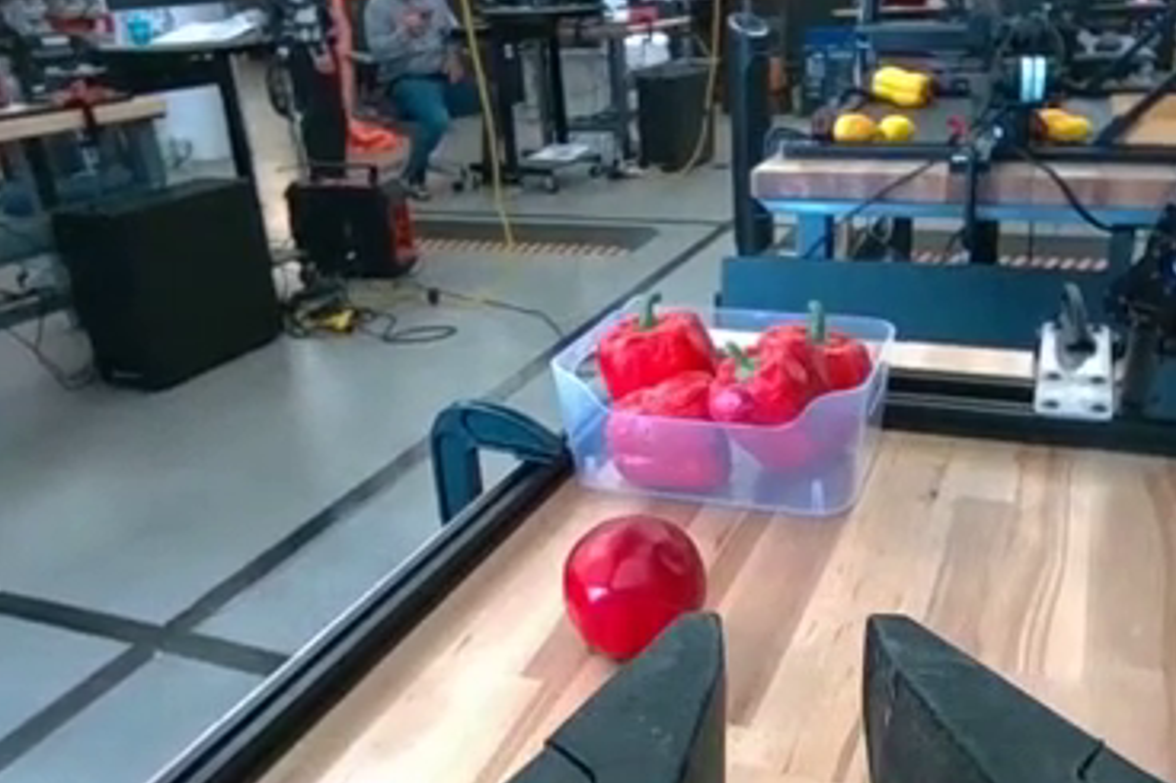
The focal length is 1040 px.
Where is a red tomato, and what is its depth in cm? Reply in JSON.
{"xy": [634, 586], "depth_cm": 46.9}
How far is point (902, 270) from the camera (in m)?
1.49
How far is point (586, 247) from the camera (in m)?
4.64
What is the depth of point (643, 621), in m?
0.47
